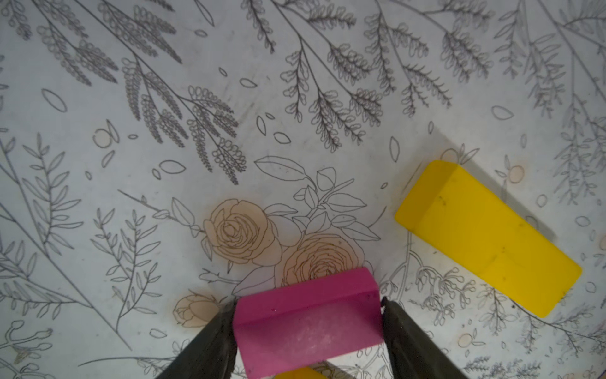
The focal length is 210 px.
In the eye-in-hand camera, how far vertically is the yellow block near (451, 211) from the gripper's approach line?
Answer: Looks like 4.4cm up.
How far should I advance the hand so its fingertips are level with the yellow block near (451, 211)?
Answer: It's 0.8cm.
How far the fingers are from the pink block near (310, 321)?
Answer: About 0.9cm from the pink block near (310, 321).
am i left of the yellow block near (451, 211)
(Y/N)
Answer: Y
